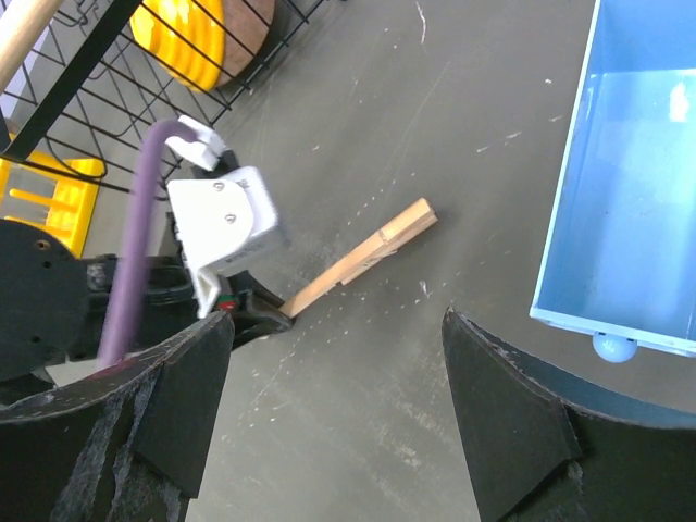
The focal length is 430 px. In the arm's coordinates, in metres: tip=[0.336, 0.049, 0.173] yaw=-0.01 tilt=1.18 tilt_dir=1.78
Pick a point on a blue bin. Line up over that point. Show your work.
Blue bin: pixel (617, 274)
Where the gripper would land: (451, 347)
Gap right in the image ≈ 0.102 m
Gap up in the image ≈ 0.038 m
Image right, in the arm's axes = (cos(yaw), sin(yaw)) = (cos(-0.01), sin(-0.01)) = (1.000, -0.010)
Image up, in the arm's axes = (-sin(yaw), cos(yaw)) = (0.010, 1.000)
Move = gap right × image right + gap up × image up = 0.102 × (1.000, -0.010) + 0.038 × (0.010, 1.000) = (0.102, 0.037) m
Target = tip + move = (0.336, 0.049) + (0.102, 0.037) = (0.438, 0.086) m
Length of the move = √(0.102² + 0.037²) = 0.109 m
Lined up before moving (within 0.02 m)? 0.109 ≥ 0.02, so no
